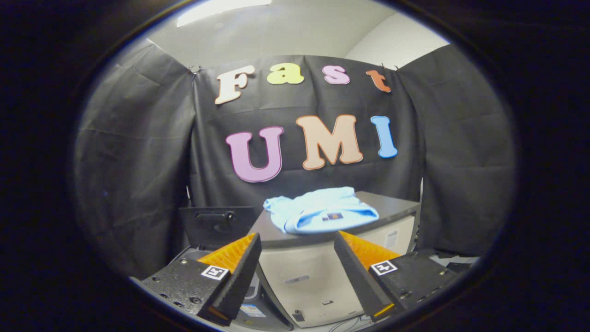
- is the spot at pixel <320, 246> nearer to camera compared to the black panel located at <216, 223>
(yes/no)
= Yes.
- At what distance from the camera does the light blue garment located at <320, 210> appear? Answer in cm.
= 28.1
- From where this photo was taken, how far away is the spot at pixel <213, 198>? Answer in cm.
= 71.7
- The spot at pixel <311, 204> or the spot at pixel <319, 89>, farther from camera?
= spot at pixel <319, 89>
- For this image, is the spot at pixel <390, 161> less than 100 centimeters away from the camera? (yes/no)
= Yes.
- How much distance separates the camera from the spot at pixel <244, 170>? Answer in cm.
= 72.4
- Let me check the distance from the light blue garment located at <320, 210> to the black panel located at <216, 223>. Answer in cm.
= 44.2
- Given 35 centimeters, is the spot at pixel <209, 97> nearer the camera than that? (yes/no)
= No.
